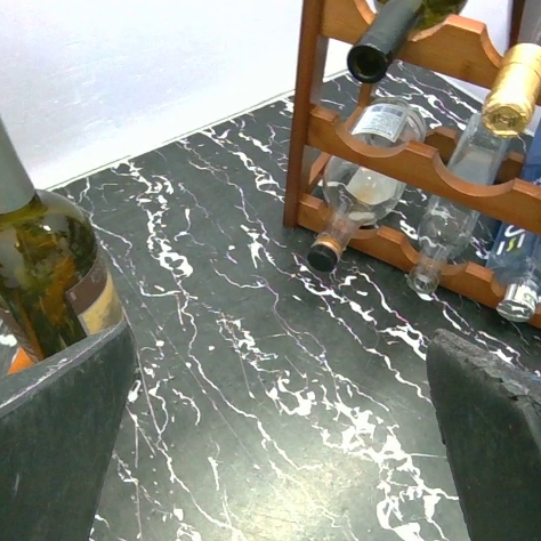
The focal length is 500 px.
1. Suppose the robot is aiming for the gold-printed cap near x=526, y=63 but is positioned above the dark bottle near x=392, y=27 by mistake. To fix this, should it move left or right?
right
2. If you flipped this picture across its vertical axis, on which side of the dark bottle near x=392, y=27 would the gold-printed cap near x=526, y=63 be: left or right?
left
